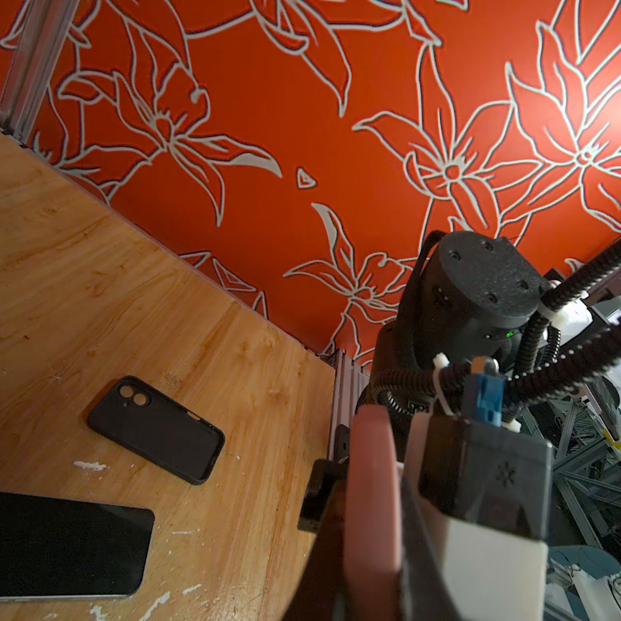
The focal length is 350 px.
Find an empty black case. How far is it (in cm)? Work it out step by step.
Pixel: (158, 428)
Edges: (102, 397), (216, 459)
Size in pixels = sqrt((216 - 102)**2 + (459 - 397)**2) = 130 px
True size ~ 15.3 cm
Distance = focal length * true size / size in pixels = 350 * 15.3 / 130 = 41.2 cm
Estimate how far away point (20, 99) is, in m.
0.591
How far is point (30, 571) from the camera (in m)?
0.285
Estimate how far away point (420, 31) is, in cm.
56.7
